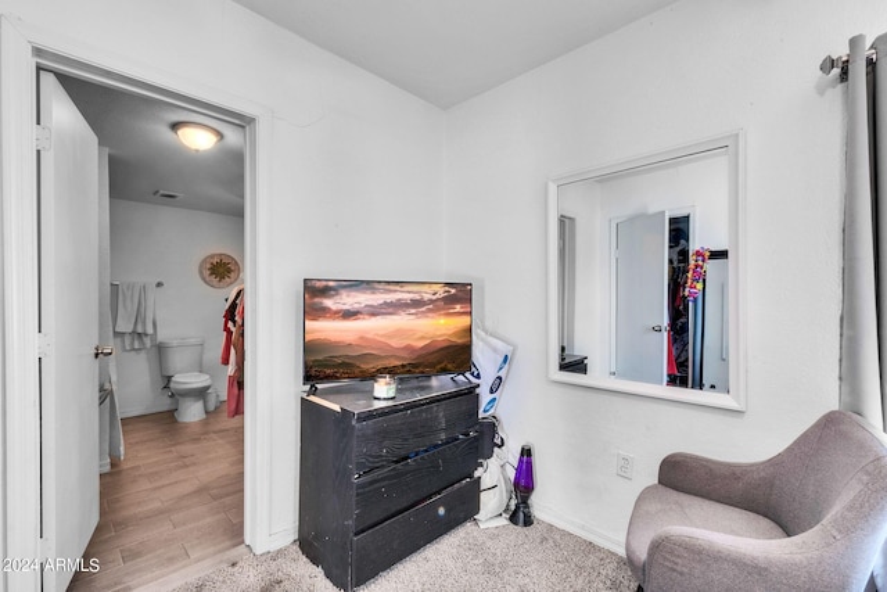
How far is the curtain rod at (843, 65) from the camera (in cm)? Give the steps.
Edge pixels: (819, 69), (876, 59)
Actual size: about 19.9 cm
Size in pixels = sqrt((876 - 819)^2 + (69 - 59)^2) = 58 px
Focal length: about 410 px
Distance from the camera = focal length * actual size / size in pixels = 410 * 19.9 / 58 = 140.7 cm
